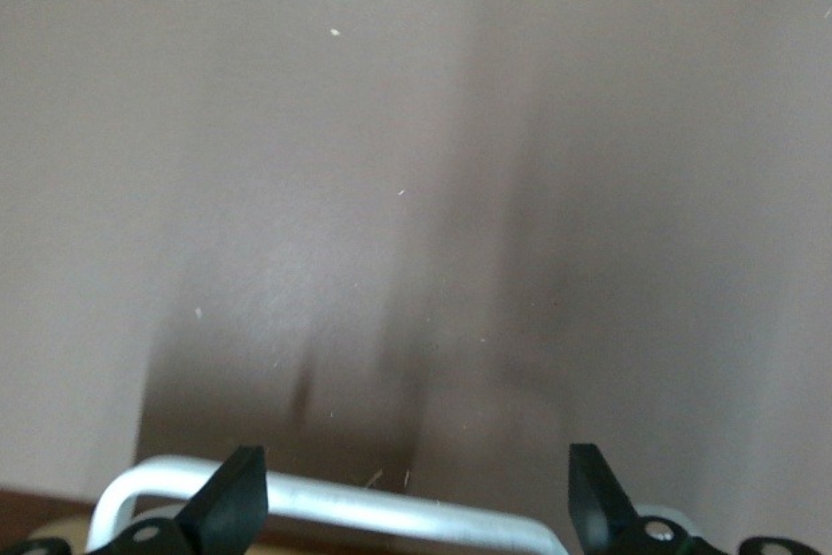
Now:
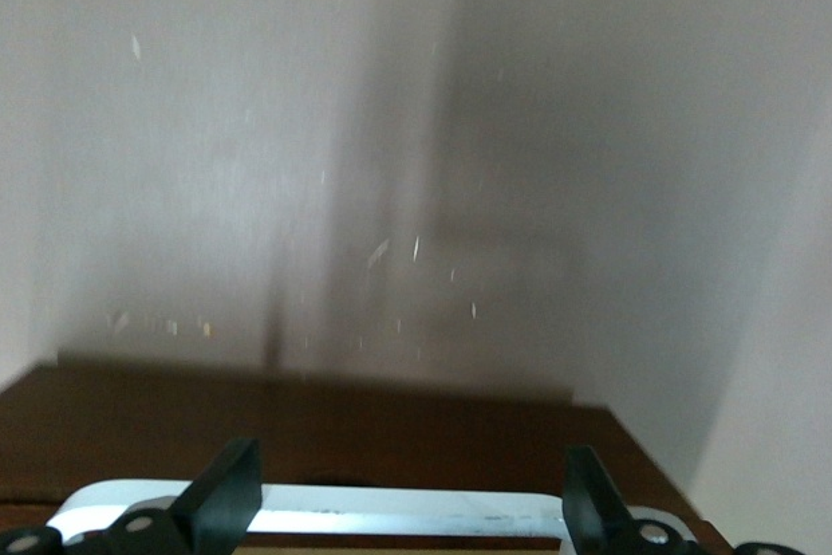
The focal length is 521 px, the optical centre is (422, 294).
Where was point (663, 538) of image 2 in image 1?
on the gripper
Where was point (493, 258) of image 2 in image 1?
[476, 487]
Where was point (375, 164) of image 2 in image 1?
[378, 403]
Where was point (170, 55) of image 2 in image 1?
[227, 313]
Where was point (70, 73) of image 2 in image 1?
[151, 322]
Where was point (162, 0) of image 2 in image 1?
[228, 275]
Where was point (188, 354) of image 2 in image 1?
hidden
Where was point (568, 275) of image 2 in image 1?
[544, 507]
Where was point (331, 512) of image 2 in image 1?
moved
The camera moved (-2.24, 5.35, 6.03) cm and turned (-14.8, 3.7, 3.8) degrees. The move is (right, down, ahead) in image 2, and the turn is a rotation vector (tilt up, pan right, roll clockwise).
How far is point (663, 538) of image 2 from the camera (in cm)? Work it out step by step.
Same point in image 1: it moves with the camera, so can't triangulate
Depth ≈ 10.2 cm
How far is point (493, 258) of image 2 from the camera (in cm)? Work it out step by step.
Same point in image 1: (476, 487)
Lens distortion: small
With the camera's turn undone = (476, 487) rotated by (14.8, -3.7, -3.8) degrees = (447, 341)
Shift in y = 341 - 258 = 83 px
Pixels from centre = 341 - 294 = 47 px
Depth = (focal length * move down - pixels from centre * move ahead) / shift = (521 * 5.35 - 47 * 6.03) / 83 = (2787.35 - 283.41) / 83 = 2503.94 / 83 = 30.2 cm
